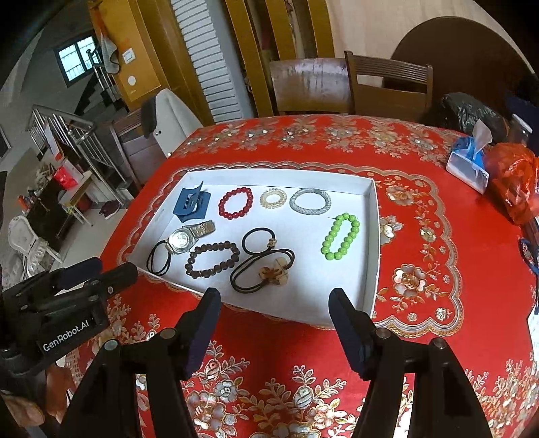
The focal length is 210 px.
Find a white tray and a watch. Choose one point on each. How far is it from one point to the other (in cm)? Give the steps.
White tray: at (302, 300), depth ≈ 22.5 cm
Watch: at (186, 236), depth ≈ 29.0 cm
Gap across the image ≈ 17.7 cm
Depth gap = 29.0 - 22.5 = 6.5 cm
Straight-line distance = √(gap across the image² + depth gap²) = √(17.7² + 6.5²) = 18.9 cm
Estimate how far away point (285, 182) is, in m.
0.327
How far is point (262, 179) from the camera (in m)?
0.337
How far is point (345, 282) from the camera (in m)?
0.226
